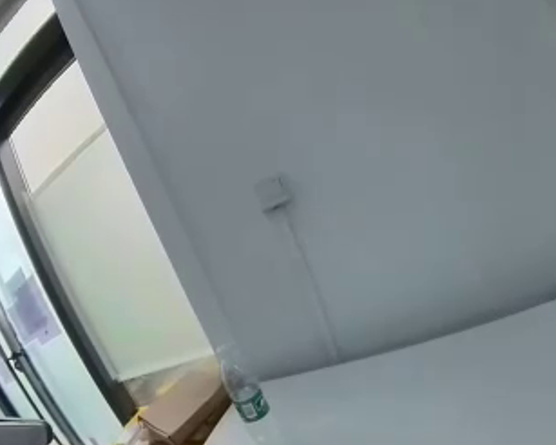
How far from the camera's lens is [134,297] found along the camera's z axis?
111.5 centimetres

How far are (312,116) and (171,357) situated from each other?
1123mm

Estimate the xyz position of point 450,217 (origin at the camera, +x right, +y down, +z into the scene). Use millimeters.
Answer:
(458, -34, 720)

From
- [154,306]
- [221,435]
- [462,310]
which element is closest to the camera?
[221,435]

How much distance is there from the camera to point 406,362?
0.560 meters

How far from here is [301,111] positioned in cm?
76.5

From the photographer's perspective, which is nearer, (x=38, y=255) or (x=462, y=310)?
(x=462, y=310)

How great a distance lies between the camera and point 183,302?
3.537 ft

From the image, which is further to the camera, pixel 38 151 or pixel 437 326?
pixel 38 151

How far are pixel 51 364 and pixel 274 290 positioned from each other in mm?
1621

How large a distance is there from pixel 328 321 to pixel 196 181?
55.3 cm

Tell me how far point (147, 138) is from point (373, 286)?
787mm

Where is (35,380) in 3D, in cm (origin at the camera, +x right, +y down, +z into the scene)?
(-165.8, 97.3, 118.9)

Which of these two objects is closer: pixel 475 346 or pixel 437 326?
pixel 475 346

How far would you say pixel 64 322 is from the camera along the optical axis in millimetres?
1136

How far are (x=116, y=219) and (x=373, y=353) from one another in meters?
1.149

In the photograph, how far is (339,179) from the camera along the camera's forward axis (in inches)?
29.73

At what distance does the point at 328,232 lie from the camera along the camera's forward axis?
0.757 m

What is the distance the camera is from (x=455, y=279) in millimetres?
714

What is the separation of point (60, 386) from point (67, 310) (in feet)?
2.185

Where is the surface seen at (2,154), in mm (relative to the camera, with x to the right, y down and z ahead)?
(-1513, -534, 1166)

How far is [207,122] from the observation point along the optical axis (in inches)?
31.10

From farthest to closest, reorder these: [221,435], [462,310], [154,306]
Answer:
[154,306] → [462,310] → [221,435]
